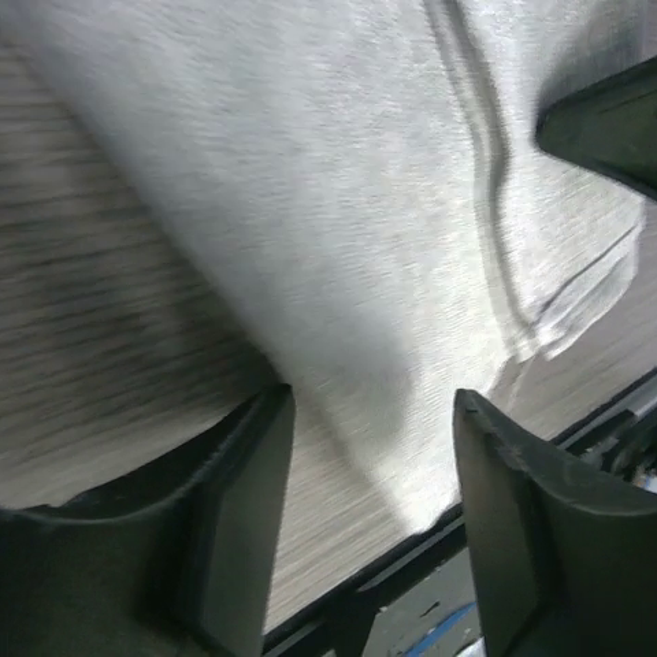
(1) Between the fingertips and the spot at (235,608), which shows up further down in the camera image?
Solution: the spot at (235,608)
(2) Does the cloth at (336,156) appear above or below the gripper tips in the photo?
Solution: above
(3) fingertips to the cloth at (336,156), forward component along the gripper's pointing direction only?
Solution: 34 millimetres
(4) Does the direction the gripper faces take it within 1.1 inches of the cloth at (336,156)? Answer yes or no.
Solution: no
